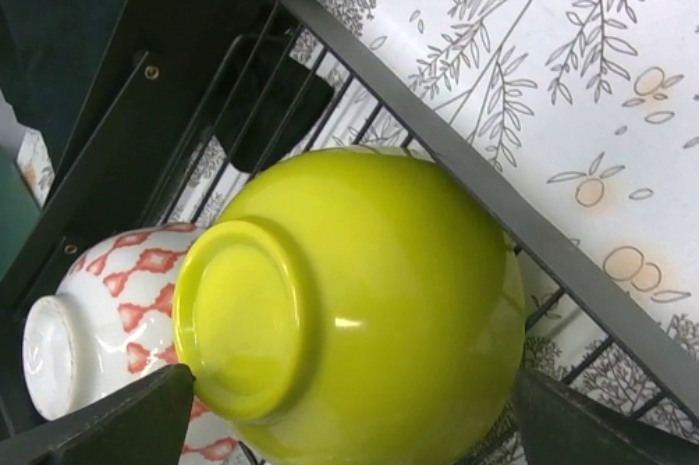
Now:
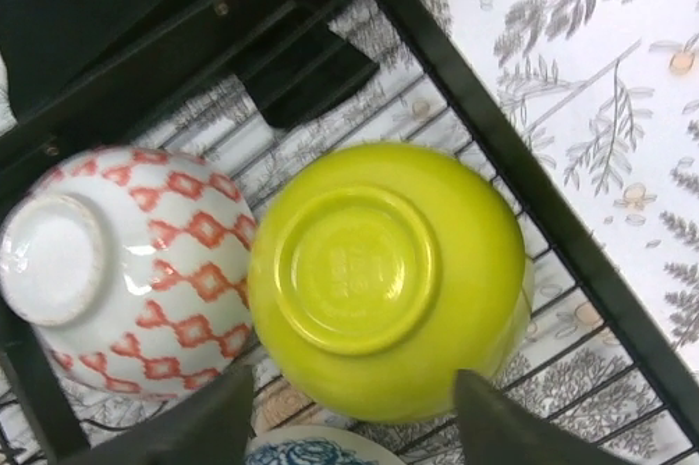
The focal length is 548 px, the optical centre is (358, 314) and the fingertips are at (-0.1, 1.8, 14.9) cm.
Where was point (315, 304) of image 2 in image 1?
[217, 367]
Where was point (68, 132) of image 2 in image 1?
[78, 229]
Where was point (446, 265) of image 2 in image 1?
[323, 286]
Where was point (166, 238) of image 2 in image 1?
[135, 320]
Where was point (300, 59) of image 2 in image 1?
[258, 88]
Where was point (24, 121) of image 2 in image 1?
[35, 232]
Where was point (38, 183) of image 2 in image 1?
[61, 282]
